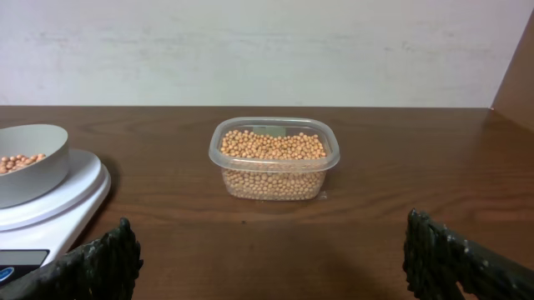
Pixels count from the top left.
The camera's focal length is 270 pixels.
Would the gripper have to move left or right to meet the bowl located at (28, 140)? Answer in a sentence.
To reach the bowl located at (28, 140), the hand has to go left.
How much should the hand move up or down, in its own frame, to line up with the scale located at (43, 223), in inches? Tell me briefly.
Move 4.7 inches down.
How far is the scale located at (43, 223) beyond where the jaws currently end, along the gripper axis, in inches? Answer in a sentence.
The fingertips would draw even with the scale located at (43, 223) after a forward move of 6.0 inches.
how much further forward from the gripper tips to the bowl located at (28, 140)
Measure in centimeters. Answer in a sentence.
The forward offset of the bowl located at (28, 140) from the gripper's fingertips along the tool axis is 24.3 centimeters.
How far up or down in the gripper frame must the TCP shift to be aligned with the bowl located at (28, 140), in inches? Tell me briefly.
It's 2.4 inches down in the gripper's frame.
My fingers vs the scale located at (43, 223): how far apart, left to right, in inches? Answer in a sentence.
In the left-right direction, the scale located at (43, 223) is displaced from the claw by 9.3 inches left.
